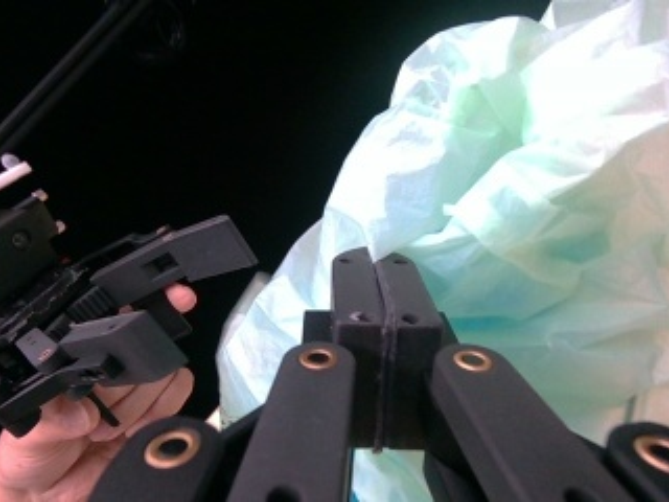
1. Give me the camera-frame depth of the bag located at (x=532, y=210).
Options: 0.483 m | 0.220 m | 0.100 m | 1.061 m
0.100 m
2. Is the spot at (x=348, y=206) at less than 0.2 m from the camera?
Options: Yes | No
Yes
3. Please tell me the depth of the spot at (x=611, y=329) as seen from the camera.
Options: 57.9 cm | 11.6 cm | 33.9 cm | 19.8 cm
11.6 cm
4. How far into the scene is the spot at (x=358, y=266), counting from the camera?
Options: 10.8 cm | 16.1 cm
10.8 cm
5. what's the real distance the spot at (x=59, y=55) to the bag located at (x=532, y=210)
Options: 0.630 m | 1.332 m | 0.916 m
0.916 m
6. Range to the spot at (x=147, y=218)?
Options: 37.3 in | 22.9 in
37.3 in
